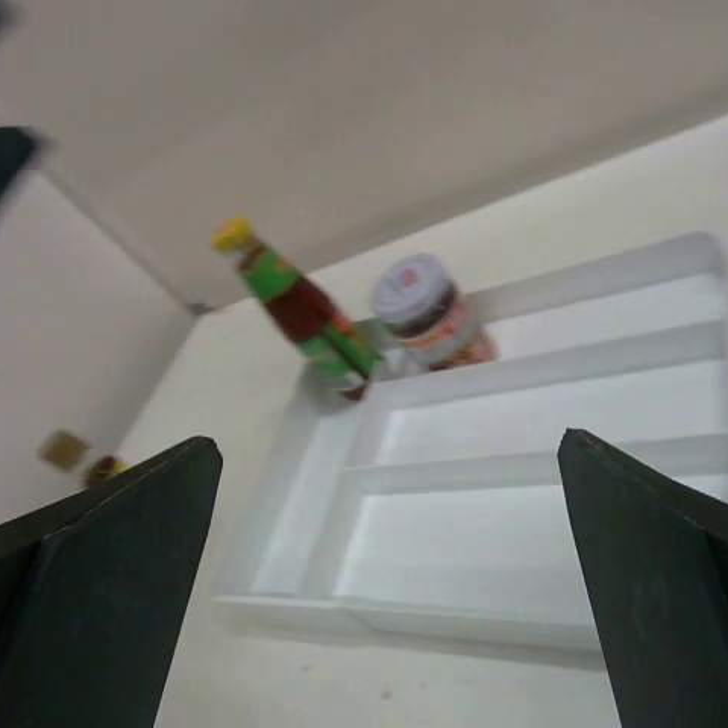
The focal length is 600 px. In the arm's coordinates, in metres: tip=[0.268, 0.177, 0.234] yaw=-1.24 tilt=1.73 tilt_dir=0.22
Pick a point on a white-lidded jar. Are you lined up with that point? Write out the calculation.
White-lidded jar: at (428, 313)
Spot straight below the gripper: (664, 724)
Offset right in the picture ≈ -0.052 m
Offset up in the picture ≈ 0.249 m
Picture right, in the arm's axes = (cos(yaw), sin(yaw)) = (cos(-1.24), sin(-1.24)) = (0.325, -0.946)
Picture up, in the arm's axes = (-sin(yaw), cos(yaw)) = (0.946, 0.325)
Move = offset right × picture right + offset up × picture up = -0.052 × (0.325, -0.946) + 0.249 × (0.946, 0.325) = (0.219, 0.130) m
Goal = tip + move = (0.268, 0.177) + (0.219, 0.130) = (0.487, 0.307) m
Distance to move = √(0.219² + 0.130²) = 0.255 m
Lined up (within 0.02 m)? 0.255 ≥ 0.02, so no
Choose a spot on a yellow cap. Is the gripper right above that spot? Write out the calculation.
Yellow cap: at (232, 235)
Spot straight below the gripper: (664, 724)
Offset right in the picture ≈ -0.153 m
Offset up in the picture ≈ 0.303 m
Picture right, in the arm's axes = (cos(yaw), sin(yaw)) = (cos(-1.24), sin(-1.24)) = (0.325, -0.946)
Picture up, in the arm's axes = (-sin(yaw), cos(yaw)) = (0.946, 0.325)
Move = offset right × picture right + offset up × picture up = -0.153 × (0.325, -0.946) + 0.303 × (0.946, 0.325) = (0.237, 0.243) m
Goal = tip + move = (0.268, 0.177) + (0.237, 0.243) = (0.505, 0.420) m
Distance to move = √(0.237² + 0.243²) = 0.339 m
Lined up (within 0.02 m)? 0.339 ≥ 0.02, so no
